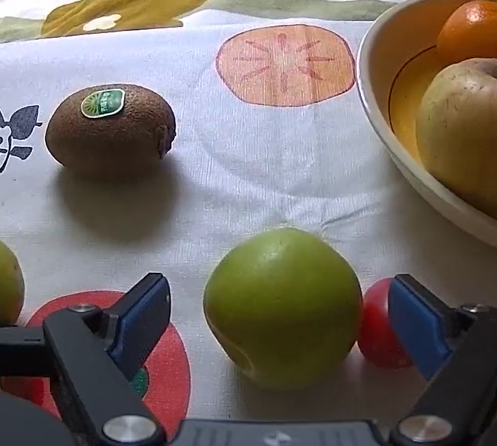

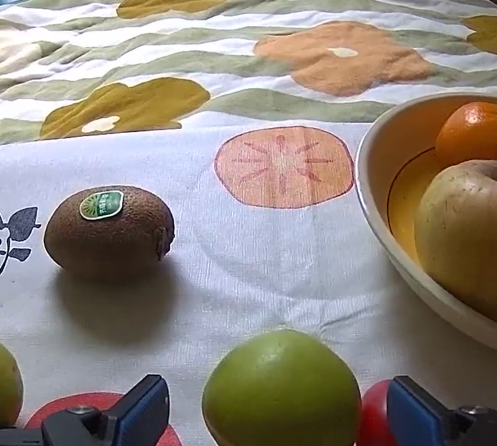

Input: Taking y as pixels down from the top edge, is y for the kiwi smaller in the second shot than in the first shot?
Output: No.
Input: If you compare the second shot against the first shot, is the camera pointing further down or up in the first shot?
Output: Down.
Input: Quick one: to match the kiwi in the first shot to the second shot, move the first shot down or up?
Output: Down.
